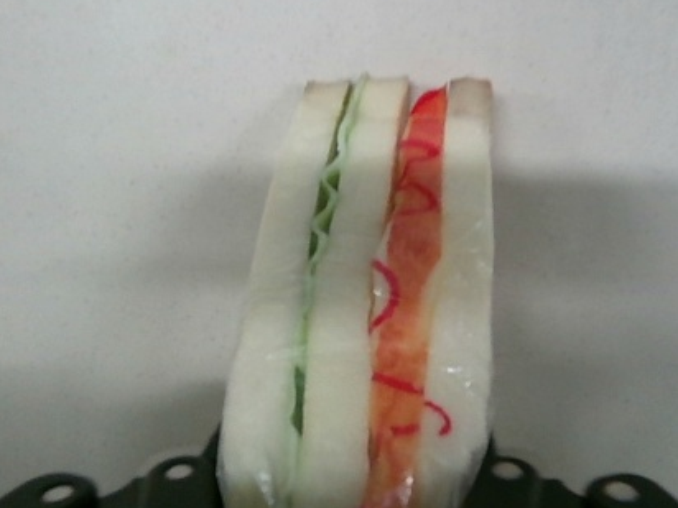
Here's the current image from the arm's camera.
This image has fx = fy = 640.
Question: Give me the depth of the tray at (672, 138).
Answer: Around 16.8 cm

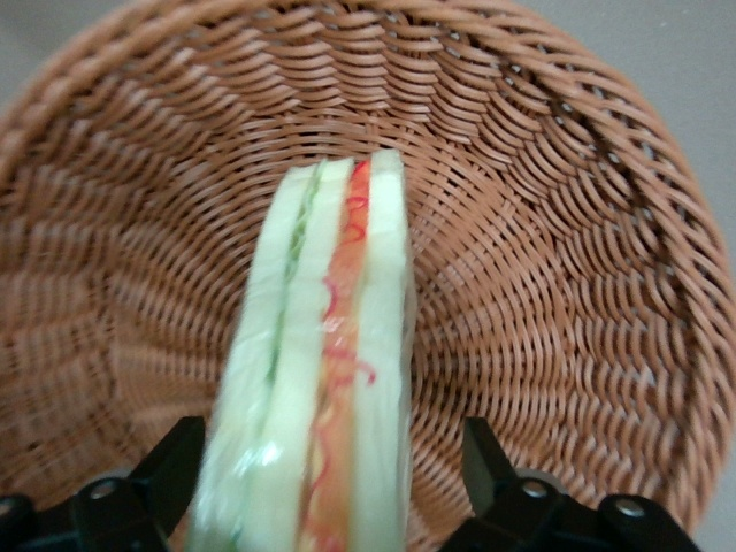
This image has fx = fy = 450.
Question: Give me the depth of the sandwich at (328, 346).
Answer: Around 12.1 cm

